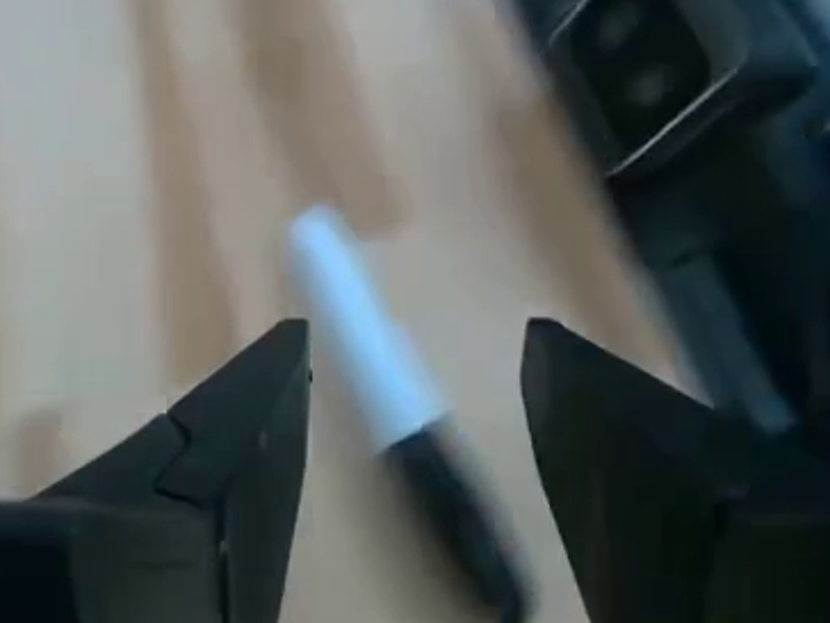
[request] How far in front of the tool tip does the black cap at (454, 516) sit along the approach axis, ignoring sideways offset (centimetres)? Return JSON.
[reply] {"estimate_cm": 1.6}
